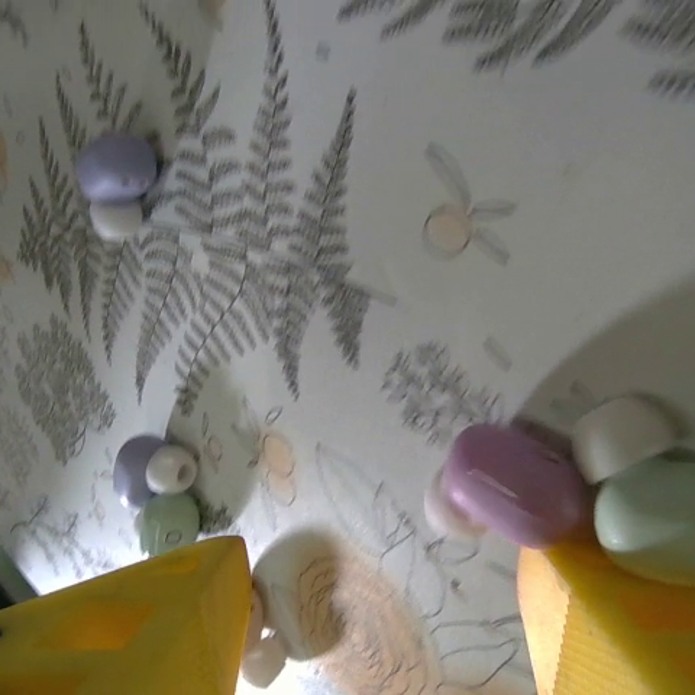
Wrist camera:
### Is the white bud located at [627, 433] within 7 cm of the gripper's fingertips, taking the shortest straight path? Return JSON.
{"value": true}

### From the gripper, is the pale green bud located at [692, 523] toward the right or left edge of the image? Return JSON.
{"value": "right"}

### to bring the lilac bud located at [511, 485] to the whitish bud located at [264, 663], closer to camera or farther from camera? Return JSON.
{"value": "farther"}

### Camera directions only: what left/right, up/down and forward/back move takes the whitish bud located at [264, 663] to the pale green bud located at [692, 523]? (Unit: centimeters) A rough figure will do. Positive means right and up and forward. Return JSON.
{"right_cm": 7, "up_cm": 6, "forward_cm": -7}

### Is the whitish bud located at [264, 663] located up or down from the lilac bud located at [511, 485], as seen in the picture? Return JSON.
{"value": "down"}

